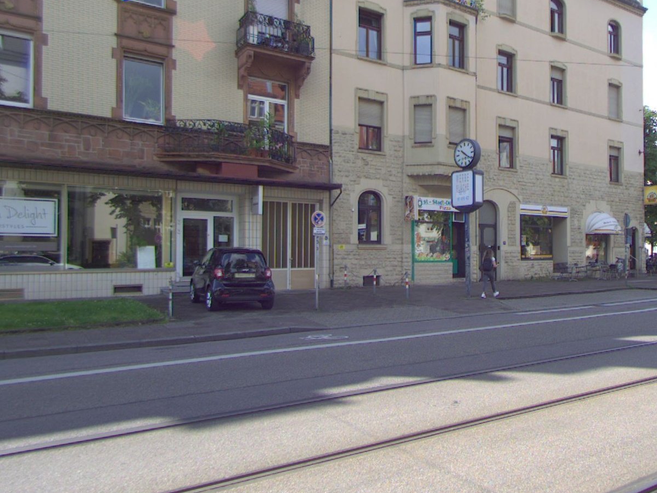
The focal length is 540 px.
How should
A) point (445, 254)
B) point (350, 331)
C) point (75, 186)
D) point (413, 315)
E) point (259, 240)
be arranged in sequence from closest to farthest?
point (350, 331)
point (413, 315)
point (75, 186)
point (259, 240)
point (445, 254)

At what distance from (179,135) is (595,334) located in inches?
527

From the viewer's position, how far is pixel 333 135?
2022 cm

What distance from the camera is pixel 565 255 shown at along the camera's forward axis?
26800mm

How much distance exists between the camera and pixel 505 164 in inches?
972

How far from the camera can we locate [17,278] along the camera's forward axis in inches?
608

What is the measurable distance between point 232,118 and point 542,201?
16.2 meters

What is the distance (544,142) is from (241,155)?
1620 cm

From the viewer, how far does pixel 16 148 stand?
15442mm

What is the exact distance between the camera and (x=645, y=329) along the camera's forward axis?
9.73 m

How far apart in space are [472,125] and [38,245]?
1703cm

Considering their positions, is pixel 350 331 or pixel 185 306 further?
pixel 185 306

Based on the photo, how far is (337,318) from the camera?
12.8 meters

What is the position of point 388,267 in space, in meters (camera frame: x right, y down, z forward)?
(2.44, 0.80, 21.38)

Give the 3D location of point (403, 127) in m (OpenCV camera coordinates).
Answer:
(3.06, -4.62, 21.62)

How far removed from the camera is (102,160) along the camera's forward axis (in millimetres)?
16446

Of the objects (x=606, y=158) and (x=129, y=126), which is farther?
(x=606, y=158)

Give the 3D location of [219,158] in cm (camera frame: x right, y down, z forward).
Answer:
(-334, -263, 1722)

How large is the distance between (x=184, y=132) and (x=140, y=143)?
133 cm

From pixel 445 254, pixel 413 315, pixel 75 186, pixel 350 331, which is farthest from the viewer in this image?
pixel 445 254

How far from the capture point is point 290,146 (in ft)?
63.5

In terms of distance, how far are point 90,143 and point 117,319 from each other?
23.0 feet

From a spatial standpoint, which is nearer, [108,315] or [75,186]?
[108,315]
